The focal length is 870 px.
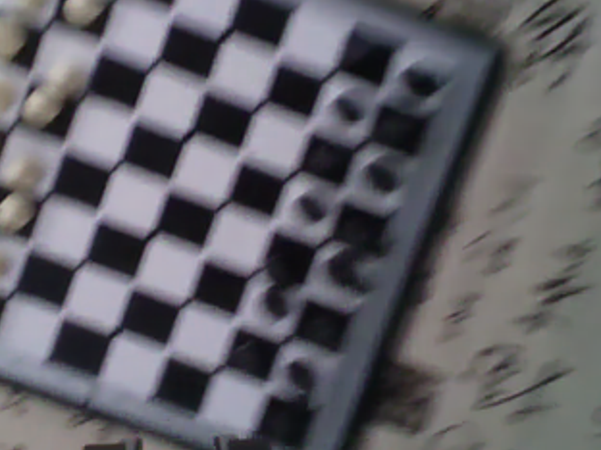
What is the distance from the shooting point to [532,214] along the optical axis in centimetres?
39.0

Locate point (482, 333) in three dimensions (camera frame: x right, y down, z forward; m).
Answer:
(0.078, 0.047, 0.392)

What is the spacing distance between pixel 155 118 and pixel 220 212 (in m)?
0.047

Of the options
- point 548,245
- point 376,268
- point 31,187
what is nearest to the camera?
point 31,187

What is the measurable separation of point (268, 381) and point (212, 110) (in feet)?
0.379

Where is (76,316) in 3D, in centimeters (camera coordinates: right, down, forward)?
(-9.3, 3.8, 35.2)

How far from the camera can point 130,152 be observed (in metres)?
0.349

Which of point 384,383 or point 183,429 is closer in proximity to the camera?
point 183,429

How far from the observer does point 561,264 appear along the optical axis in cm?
39.5

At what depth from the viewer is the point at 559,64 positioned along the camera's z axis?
0.385 meters

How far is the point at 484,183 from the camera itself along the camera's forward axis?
1.265 ft

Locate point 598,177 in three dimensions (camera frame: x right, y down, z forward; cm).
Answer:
(12.6, -2.0, 39.3)

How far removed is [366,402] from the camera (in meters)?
0.377

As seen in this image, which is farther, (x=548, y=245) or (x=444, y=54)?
(x=548, y=245)

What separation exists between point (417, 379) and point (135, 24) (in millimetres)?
194

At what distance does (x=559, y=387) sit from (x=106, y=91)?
234 mm

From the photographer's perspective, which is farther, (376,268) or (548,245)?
(548,245)

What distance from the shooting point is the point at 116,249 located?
35.2 centimetres

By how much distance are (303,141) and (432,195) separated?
58 mm

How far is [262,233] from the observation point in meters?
0.360

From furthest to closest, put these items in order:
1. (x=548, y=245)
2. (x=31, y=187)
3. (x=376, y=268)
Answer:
(x=548, y=245), (x=376, y=268), (x=31, y=187)

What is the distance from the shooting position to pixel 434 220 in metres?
0.370

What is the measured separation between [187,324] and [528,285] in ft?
0.489
